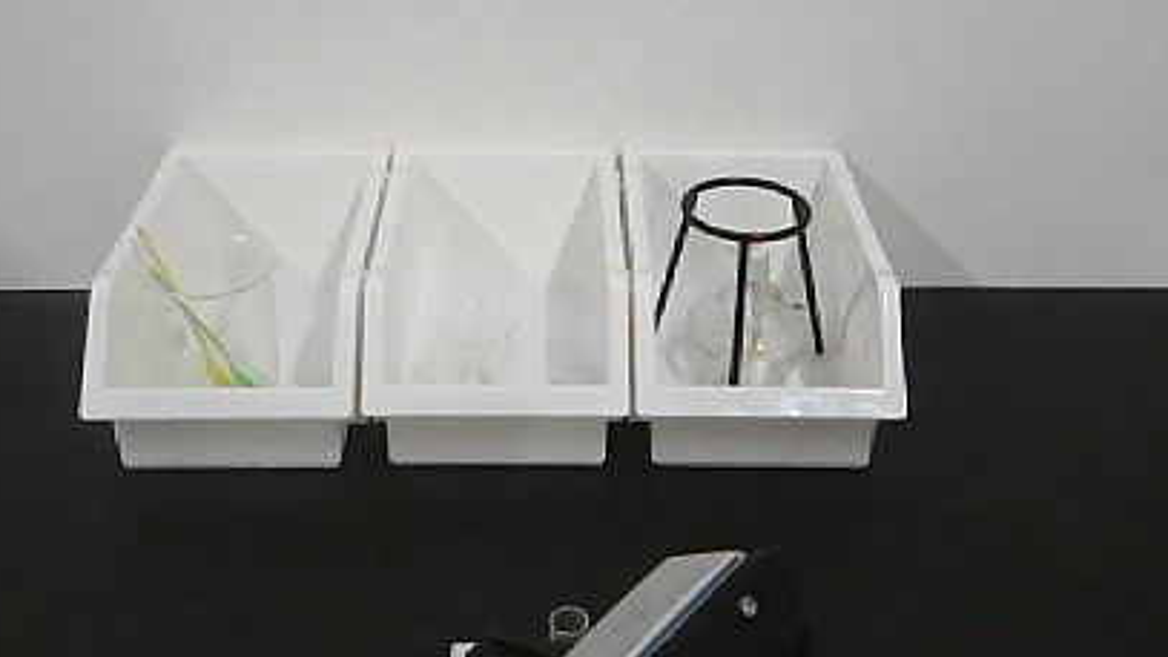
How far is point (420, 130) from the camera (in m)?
0.99
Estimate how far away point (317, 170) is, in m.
0.99
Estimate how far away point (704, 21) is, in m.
0.95
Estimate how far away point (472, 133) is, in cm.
99.0
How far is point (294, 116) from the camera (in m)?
0.98
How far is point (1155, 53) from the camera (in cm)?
97.1
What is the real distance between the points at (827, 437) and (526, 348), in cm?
22.3
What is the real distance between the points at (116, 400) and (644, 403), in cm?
30.2
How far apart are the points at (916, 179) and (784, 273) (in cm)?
11.4
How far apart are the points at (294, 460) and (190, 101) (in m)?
0.28
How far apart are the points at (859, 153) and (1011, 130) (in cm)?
10.8
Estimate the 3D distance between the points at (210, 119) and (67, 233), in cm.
14.7
